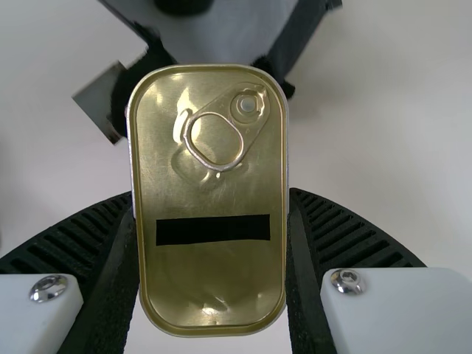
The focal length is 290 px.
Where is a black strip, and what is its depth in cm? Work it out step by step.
Pixel: (213, 230)
Opposite edges: (156, 232), (269, 227)
Size in pixels = sqrt((269 - 156)**2 + (232 - 227)**2) = 113 px
Real size ~ 4.0 cm
Depth = focal length * real size / size in pixels = 290 * 4.0 / 113 = 10.3 cm
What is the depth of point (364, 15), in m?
0.300
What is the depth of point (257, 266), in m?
0.105
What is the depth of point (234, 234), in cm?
10.4
